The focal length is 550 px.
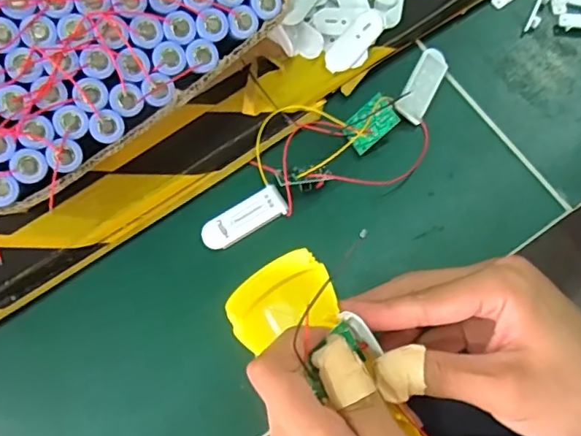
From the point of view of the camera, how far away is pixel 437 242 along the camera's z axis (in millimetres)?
348

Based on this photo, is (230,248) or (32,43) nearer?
(32,43)

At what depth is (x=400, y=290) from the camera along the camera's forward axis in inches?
10.70

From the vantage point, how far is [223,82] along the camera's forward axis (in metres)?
0.376

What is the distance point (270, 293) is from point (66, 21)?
0.599 feet

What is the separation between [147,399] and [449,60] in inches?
11.92

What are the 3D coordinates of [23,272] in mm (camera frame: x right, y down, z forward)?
(-167, 34, 346)

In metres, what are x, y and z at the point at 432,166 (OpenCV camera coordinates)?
(0.095, -0.034, 0.364)

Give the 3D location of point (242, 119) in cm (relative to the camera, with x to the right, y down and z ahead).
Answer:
(-3.2, -6.6, 36.8)

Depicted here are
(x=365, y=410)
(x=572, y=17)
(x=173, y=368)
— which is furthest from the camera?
(x=572, y=17)

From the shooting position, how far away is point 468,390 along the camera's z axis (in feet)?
0.796

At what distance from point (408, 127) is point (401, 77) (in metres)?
0.036

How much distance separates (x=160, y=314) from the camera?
0.349 meters

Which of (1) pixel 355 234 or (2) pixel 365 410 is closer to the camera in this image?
(2) pixel 365 410

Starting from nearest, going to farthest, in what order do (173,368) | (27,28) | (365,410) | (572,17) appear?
1. (365,410)
2. (27,28)
3. (173,368)
4. (572,17)

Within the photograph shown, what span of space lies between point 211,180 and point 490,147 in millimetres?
190

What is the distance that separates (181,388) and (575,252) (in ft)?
3.113

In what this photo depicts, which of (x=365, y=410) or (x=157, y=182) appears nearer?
(x=365, y=410)

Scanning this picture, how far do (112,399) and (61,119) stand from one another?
0.169 m

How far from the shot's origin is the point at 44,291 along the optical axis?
354 millimetres

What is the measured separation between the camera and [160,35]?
11.99 inches

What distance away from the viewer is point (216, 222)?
35.6 centimetres

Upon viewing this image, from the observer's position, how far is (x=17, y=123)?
0.290 meters
